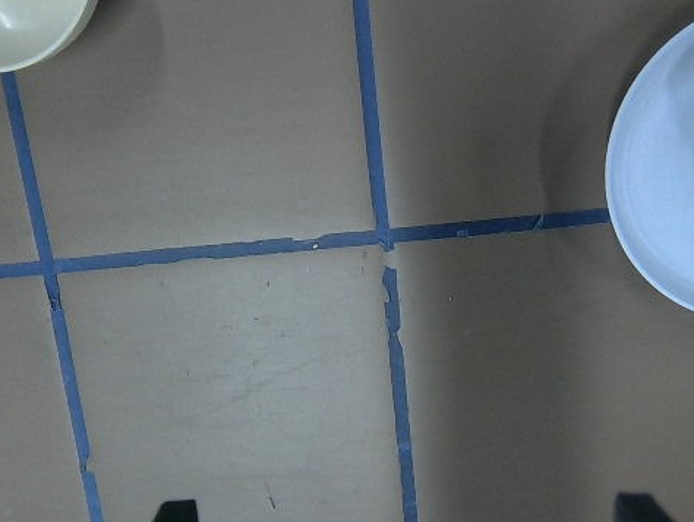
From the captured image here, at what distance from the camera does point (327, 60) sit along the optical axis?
1.448 ft

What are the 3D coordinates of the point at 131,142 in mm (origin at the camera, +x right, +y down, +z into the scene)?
(-146, -80, 460)

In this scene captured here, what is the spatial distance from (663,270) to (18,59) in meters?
0.428

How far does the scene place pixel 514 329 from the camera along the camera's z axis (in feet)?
1.544

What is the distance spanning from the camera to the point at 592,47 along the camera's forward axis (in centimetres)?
43.2

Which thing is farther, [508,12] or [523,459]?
[523,459]

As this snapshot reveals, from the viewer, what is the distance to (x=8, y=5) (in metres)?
0.437

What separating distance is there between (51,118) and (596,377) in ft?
1.358

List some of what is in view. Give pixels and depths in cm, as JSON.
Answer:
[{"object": "plate", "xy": [680, 194], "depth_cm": 44.5}]

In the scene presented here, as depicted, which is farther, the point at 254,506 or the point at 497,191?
the point at 254,506

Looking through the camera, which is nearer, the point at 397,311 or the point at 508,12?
the point at 508,12

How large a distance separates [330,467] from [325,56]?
0.952 feet

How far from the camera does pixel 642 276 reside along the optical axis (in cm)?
45.9

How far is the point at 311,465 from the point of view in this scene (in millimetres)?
500

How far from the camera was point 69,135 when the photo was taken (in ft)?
1.512

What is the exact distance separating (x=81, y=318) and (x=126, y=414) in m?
0.078

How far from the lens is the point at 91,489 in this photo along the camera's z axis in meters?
0.515

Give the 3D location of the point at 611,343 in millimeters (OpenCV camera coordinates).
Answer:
(183, 57, 469)
